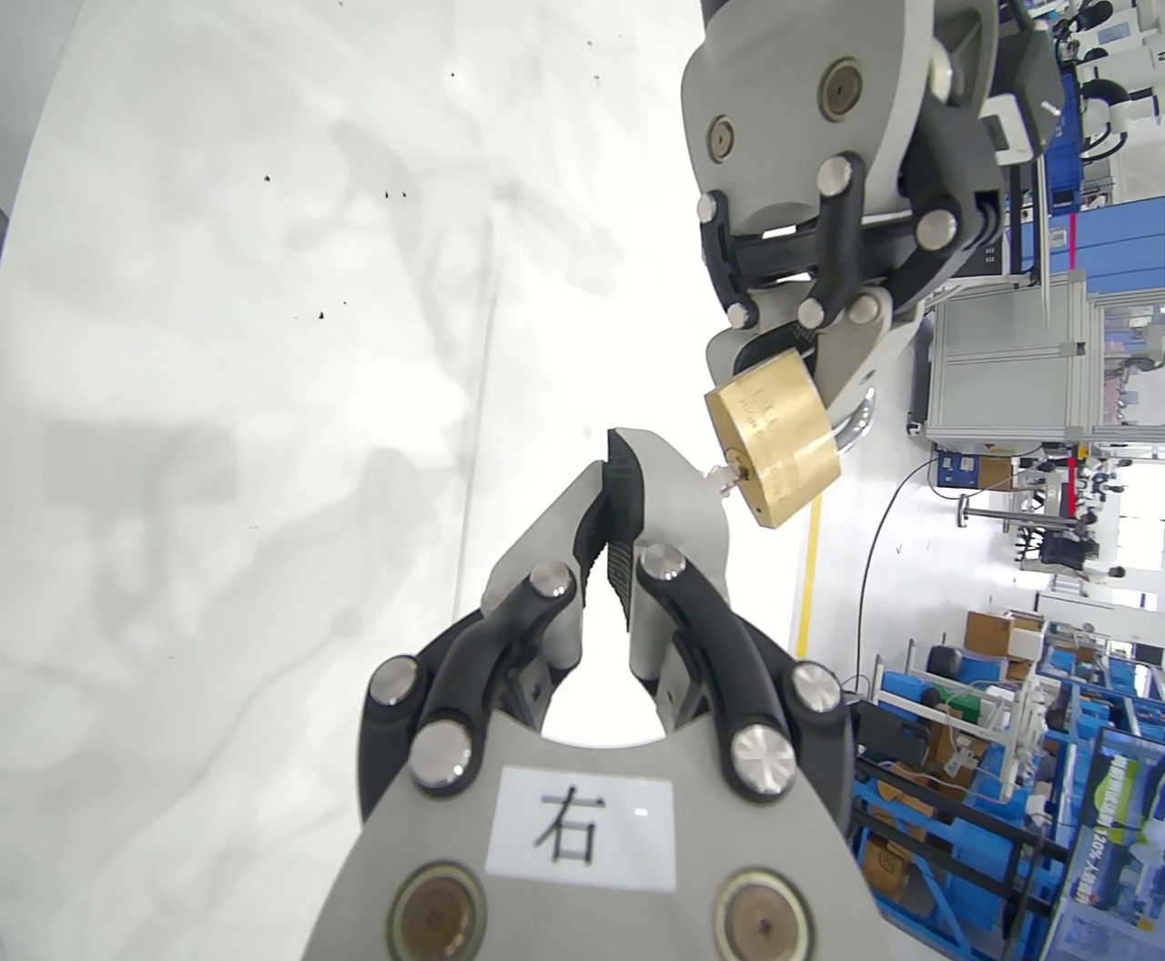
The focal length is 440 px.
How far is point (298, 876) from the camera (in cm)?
20.8
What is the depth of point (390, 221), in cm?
22.6
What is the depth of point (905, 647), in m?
2.725
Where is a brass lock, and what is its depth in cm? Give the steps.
Location: (770, 421)
Edge pixels: (747, 370), (807, 504)
Apparent span = √((807 − 747)² + (504 − 370)²) = 147 px
Physical span ≈ 4.6 cm
Depth = focal length × physical span ÷ apparent span = 440 × 4.6 ÷ 147 = 13.8 cm
